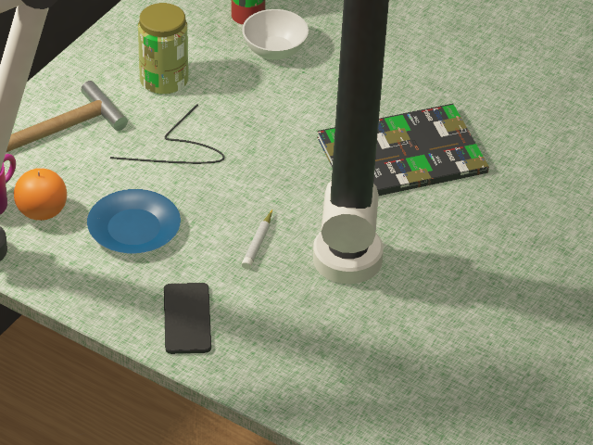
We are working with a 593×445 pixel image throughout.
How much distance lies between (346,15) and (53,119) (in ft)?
2.395

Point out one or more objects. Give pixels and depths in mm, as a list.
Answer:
- bowl (275, 33): 3995 mm
- hammer (72, 118): 3804 mm

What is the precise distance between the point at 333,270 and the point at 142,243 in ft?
1.010

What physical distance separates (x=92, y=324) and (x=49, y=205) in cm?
22.9

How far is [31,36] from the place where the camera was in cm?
327.8

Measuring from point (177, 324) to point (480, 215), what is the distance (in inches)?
21.16

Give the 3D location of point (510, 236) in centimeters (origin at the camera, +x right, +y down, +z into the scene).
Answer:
(33.8, 2.3, 365.2)

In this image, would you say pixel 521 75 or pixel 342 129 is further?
pixel 521 75

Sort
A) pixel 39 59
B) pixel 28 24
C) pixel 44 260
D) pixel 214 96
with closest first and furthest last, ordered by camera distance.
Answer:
1. pixel 28 24
2. pixel 44 260
3. pixel 214 96
4. pixel 39 59

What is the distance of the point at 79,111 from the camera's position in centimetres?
381.1

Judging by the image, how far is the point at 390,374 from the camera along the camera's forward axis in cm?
343.5

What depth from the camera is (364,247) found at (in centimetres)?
352.0

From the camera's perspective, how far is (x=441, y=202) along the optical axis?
12.160 ft

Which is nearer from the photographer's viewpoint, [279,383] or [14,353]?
[279,383]

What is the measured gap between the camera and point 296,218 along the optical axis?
3673 millimetres

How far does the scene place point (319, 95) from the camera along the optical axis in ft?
12.768

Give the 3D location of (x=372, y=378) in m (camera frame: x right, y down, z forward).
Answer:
(0.112, 0.231, 3.428)

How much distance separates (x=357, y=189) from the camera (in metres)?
3.458
